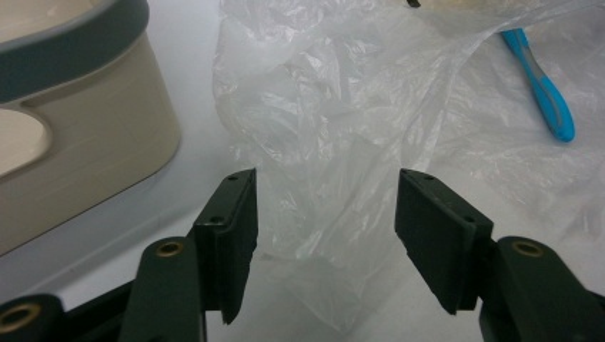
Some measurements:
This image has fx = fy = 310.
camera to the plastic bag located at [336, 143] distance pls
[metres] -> It's 0.182 m away.
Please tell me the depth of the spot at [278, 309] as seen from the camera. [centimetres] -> The camera is 13.5 cm from the spot at [278, 309].
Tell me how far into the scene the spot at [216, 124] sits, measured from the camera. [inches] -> The spot at [216, 124] sits about 7.5 in away.
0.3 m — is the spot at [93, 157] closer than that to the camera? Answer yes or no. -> Yes.
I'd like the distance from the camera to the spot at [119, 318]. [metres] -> 0.061 m from the camera.
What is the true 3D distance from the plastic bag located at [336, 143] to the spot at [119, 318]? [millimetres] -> 141 mm
